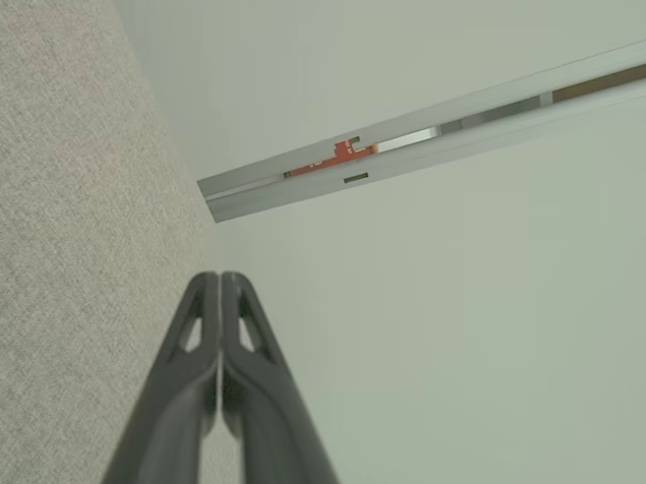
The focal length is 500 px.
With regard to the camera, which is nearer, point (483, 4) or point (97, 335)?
point (97, 335)

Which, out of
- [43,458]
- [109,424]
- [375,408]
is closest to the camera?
[43,458]

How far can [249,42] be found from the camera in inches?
26.03

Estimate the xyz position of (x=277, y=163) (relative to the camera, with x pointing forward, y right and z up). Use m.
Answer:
(0.749, -0.069, 0.118)

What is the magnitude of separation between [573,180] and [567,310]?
23.2 cm

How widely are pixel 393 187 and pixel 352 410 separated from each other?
0.485 meters

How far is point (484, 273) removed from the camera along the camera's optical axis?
85.0cm

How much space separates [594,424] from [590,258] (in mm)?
387

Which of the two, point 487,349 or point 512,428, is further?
point 512,428

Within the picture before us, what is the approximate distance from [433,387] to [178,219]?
2.481ft

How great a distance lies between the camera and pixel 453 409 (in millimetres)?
1014

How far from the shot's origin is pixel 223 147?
733mm

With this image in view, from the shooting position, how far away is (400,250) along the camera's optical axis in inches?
32.44

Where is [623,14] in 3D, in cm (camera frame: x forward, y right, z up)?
(66.9, 34.3, 26.5)

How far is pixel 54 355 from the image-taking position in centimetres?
19.0

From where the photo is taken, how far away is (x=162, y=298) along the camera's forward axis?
0.295 metres

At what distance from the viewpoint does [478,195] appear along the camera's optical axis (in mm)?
781

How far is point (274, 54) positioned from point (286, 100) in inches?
2.48

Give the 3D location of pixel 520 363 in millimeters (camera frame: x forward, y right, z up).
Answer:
(950, 334, -212)

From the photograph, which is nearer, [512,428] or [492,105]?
[492,105]

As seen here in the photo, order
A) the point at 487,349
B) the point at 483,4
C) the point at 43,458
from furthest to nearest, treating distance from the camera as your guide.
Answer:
the point at 487,349, the point at 483,4, the point at 43,458

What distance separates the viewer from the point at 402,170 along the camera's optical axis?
0.759 metres

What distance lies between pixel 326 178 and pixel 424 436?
0.606 m
